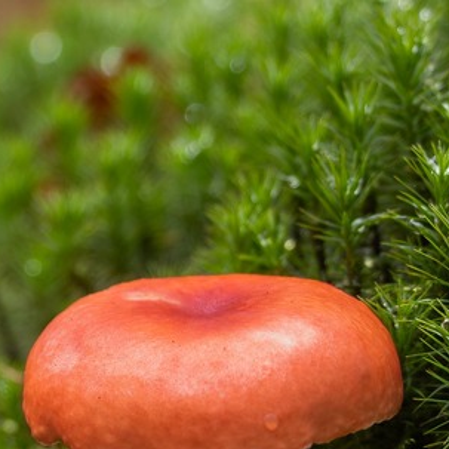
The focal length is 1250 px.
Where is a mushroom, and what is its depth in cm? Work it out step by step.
Position in the image: (214, 381)
Edges: (24, 381), (400, 381)
Span in the image = 400 - 24 = 376 px
Physical span ≈ 6.0 cm
Depth = focal length × physical span / span in the image = 1250 × 6.0 / 376 = 19.9 cm
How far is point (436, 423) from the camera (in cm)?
22.8
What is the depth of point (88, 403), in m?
0.202
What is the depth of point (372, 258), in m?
0.249
